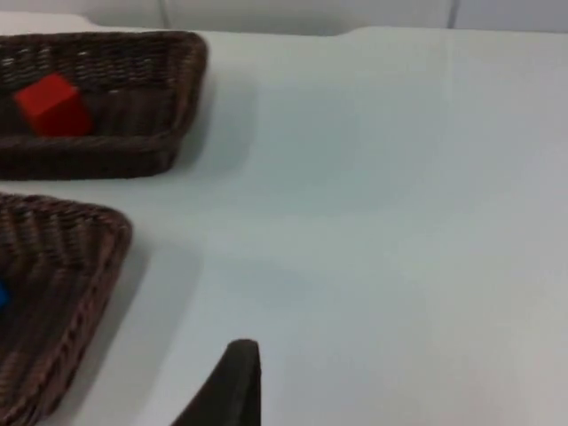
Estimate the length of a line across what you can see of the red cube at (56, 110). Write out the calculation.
Physical size ≈ 5.7 cm
Endpoints: (30, 124), (80, 98)
Apparent size = √((80 − 30)² + (124 − 98)²) = 56 px
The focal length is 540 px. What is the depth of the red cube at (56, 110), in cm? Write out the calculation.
Depth = focal length × physical size ÷ apparent size = 540 × 5.7 ÷ 56 = 55.0 cm
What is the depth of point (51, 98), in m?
0.547
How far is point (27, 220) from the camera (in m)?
0.465
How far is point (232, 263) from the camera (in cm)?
48.9
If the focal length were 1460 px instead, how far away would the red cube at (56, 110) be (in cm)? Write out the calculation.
Depth = focal length × physical size ÷ apparent size = 1460 × 5.7 ÷ 56 = 148.6 cm
